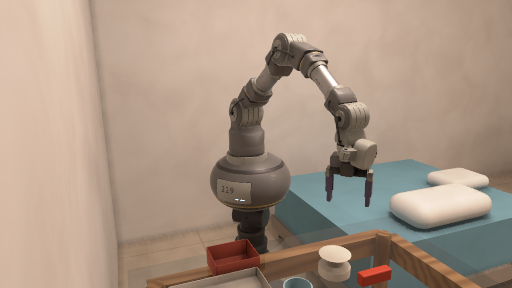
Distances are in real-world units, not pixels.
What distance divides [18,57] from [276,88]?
247.6cm

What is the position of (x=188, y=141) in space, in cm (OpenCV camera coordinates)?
(-51.1, -1.9, 270.8)

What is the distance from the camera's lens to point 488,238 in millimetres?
1975

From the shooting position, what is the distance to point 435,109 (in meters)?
3.534

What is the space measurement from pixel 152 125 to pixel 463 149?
10.504 feet

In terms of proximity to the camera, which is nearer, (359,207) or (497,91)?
(359,207)

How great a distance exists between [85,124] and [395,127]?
289.2 cm

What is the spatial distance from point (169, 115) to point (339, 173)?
190.5 centimetres

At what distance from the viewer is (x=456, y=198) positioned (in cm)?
193.4

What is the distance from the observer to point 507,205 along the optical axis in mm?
2165

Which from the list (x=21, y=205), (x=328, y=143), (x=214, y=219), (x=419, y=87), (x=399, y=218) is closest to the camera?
(x=21, y=205)

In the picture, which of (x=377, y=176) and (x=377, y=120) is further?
(x=377, y=120)

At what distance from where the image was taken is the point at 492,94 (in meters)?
3.776

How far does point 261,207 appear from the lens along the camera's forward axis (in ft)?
4.568

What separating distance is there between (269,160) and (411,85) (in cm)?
247.2

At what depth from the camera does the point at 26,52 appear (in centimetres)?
50.7

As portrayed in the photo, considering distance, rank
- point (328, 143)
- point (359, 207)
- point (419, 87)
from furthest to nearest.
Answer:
1. point (419, 87)
2. point (328, 143)
3. point (359, 207)

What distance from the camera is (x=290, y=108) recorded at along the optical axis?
9.696ft

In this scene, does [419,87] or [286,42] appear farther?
[419,87]

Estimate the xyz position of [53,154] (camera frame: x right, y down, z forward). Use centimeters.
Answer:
(-35.3, 1.8, 62.4)

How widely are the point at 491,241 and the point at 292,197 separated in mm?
1162

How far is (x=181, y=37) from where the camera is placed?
252.1 cm

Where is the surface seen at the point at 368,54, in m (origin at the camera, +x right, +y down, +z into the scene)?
(0.977, -0.778, 3.110)
